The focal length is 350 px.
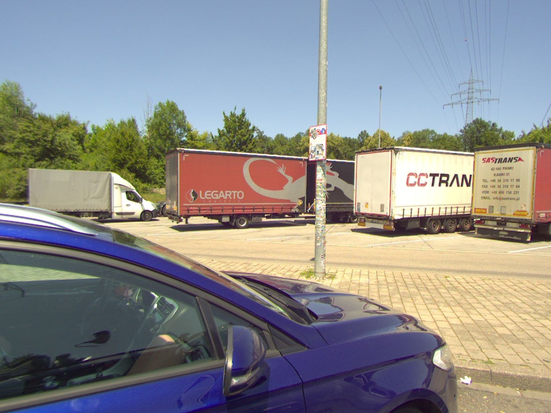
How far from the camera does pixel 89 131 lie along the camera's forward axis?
4661cm

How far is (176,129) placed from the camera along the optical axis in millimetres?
41184

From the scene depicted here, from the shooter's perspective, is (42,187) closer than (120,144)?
Yes

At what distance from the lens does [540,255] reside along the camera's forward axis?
1083 centimetres

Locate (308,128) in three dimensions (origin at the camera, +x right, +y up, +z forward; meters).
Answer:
(0.62, 1.42, 6.67)

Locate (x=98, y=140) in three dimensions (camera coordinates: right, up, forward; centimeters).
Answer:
(-2087, 753, 4123)

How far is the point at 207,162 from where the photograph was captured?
709 inches

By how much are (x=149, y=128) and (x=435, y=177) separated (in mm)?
37615

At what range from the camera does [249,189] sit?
1934 cm

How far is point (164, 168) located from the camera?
63.4 feet

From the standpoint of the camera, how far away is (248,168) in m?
19.2

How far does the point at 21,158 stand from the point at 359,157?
34.4 m

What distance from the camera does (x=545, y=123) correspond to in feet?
129

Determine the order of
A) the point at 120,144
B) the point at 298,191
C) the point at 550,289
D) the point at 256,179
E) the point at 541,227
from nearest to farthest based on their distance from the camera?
1. the point at 550,289
2. the point at 541,227
3. the point at 256,179
4. the point at 298,191
5. the point at 120,144

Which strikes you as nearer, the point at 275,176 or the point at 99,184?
the point at 275,176

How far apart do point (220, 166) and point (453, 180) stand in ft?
39.8

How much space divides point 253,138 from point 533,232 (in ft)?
112

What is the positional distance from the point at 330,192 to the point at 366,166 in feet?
16.7

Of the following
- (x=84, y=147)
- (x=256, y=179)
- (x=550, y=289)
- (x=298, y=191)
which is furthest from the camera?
(x=84, y=147)

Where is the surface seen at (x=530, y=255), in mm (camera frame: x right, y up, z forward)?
(8014, -1466, 10988)

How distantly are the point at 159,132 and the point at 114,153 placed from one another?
19.5 feet

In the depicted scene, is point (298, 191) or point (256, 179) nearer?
point (256, 179)

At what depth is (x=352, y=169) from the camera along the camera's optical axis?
58.9 ft
